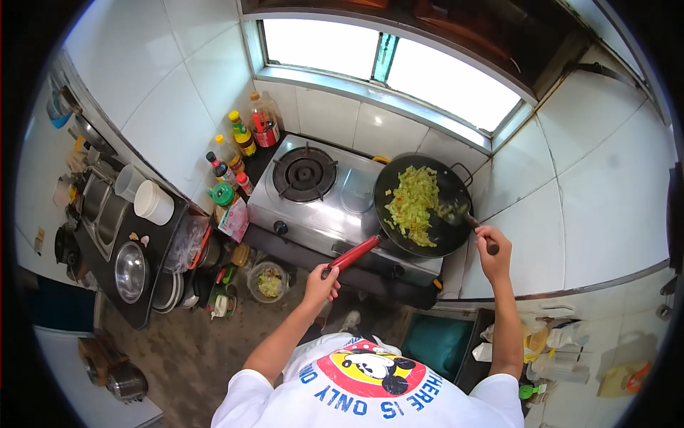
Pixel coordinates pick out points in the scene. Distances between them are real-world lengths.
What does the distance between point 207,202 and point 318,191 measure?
46.7 centimetres

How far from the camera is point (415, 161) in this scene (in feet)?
2.391

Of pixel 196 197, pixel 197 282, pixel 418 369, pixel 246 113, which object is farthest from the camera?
pixel 197 282

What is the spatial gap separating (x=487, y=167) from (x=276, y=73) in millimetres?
853

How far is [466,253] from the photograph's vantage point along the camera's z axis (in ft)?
2.134

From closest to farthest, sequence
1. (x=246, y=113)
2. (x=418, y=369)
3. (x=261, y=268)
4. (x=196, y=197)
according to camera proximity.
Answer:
(x=418, y=369), (x=196, y=197), (x=246, y=113), (x=261, y=268)

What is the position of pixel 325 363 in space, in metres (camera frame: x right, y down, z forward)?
(-0.033, 0.201, 0.250)

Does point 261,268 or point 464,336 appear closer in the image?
point 464,336

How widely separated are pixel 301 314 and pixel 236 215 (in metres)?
0.444

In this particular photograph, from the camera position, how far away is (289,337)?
39.8 cm

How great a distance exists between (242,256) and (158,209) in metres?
0.704

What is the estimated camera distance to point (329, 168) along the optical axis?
76.8 centimetres

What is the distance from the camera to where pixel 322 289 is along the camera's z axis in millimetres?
454

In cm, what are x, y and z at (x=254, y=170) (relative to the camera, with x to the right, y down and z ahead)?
(-42.8, -21.3, 90.2)

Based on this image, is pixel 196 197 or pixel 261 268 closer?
pixel 196 197

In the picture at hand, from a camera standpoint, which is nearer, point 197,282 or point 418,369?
point 418,369

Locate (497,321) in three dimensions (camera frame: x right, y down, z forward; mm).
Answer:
(297, 209, 327)

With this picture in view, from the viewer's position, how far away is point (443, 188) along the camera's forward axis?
725 millimetres

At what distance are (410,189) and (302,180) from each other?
380 millimetres

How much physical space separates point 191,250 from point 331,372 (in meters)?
0.780

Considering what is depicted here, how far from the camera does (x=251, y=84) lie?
687 mm

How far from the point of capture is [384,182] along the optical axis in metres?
0.677

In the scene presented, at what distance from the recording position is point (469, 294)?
2.007ft
